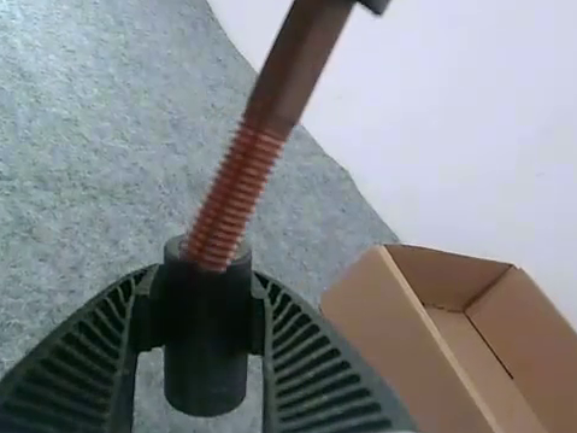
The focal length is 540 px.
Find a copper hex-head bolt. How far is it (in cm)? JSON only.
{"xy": [316, 19], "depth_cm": 9.3}
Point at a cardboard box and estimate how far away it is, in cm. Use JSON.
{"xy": [493, 375], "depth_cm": 43.5}
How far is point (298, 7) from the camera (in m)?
0.10
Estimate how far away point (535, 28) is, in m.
0.45
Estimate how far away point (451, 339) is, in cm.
44.0
